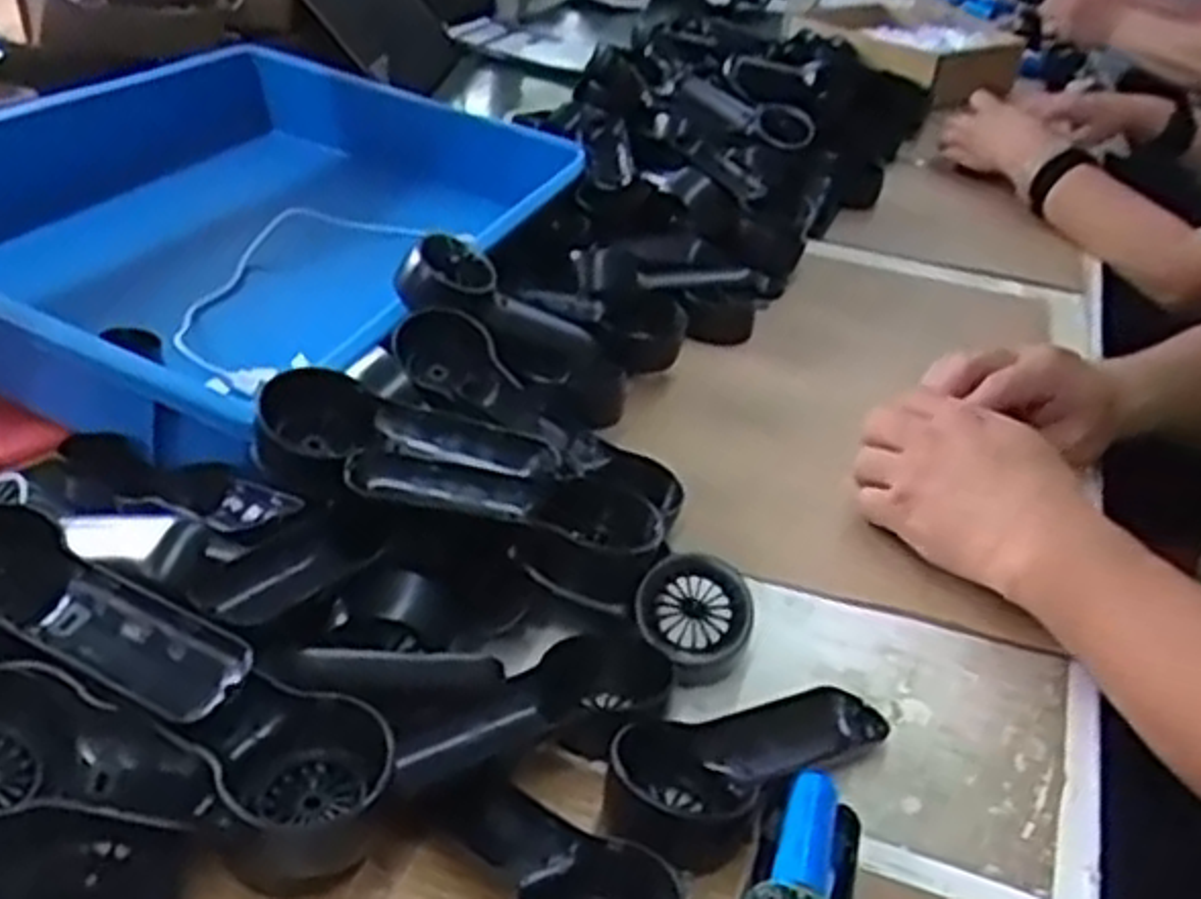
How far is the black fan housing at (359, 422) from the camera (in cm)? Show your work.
Opposite edges: (258, 447), (556, 451)
True size ~ 14.9 cm
Size in pixels = sqrt((556 - 258)**2 + (451 - 447)**2) = 298 px
Focal length ~ 1220 px
Depth = focal length * true size / size in pixels = 1220 * 14.9 / 298 = 61.0 cm
